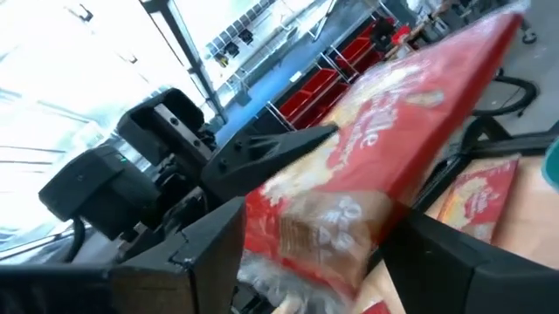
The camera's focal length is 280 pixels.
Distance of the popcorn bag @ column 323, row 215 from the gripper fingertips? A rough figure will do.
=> Roughly 2 centimetres
